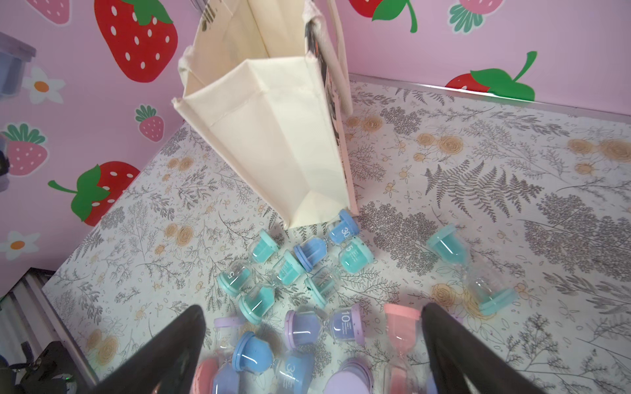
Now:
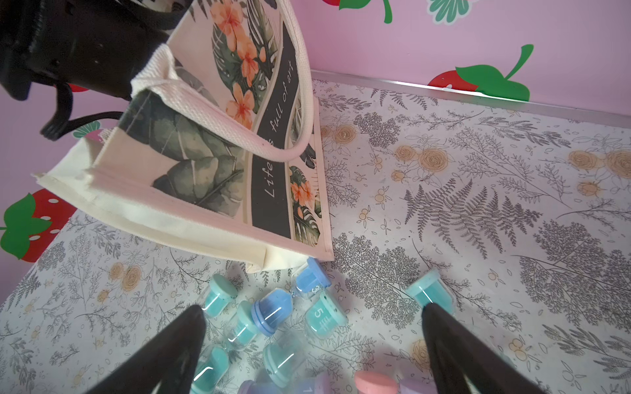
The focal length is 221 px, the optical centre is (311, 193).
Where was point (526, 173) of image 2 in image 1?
[530, 156]
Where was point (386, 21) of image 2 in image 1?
[412, 30]
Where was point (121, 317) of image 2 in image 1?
[176, 266]
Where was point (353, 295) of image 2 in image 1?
[380, 249]
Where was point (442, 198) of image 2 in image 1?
[457, 175]
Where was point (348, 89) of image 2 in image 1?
[375, 88]
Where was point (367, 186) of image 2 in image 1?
[393, 165]
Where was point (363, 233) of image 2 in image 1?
[389, 201]
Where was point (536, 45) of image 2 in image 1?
[540, 51]
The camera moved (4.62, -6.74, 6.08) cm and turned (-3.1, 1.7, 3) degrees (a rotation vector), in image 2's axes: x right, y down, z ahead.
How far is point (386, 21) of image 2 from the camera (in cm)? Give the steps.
In image 1: (412, 30)
Lens distortion: small, but non-square pixels can throw off triangulation
Depth ≈ 35.8 cm
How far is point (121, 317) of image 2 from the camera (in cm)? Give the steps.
In image 1: (176, 266)
Lens distortion: small, but non-square pixels can throw off triangulation
Depth ≈ 35.6 cm
